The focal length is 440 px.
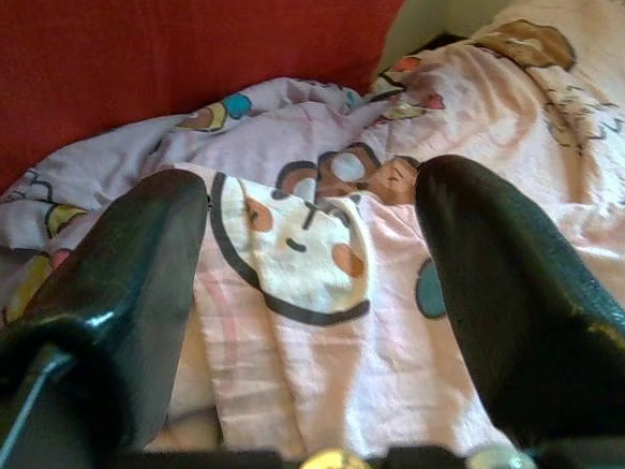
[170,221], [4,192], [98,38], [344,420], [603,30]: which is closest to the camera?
[170,221]

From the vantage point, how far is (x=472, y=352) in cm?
8.0

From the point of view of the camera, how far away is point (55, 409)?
5.5 centimetres

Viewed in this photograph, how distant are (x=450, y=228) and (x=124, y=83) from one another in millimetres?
405

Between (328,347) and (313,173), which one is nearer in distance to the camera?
(328,347)

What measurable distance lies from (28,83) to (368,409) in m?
0.363

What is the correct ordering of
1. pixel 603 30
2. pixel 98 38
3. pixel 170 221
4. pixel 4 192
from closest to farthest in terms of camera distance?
pixel 170 221 < pixel 98 38 < pixel 4 192 < pixel 603 30

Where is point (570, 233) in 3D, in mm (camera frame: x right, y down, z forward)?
(247, -1, 413)

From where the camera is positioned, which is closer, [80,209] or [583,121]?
[80,209]

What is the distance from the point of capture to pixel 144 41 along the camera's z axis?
0.377m

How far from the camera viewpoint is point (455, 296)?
0.086 m

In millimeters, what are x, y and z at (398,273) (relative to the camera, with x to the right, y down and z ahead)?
(73, 33, 368)

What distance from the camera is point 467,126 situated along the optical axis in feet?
1.825

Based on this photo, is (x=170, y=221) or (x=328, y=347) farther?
(x=328, y=347)

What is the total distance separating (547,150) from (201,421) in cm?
48.9

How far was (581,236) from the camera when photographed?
40.8cm

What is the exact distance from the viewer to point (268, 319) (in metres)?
0.309

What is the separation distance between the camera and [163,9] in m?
0.362

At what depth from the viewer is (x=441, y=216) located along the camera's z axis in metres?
0.090

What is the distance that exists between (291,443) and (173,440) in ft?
0.295

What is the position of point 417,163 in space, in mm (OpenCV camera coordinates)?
(121, -82, 498)

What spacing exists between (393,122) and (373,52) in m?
0.159

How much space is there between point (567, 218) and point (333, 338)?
0.281 meters
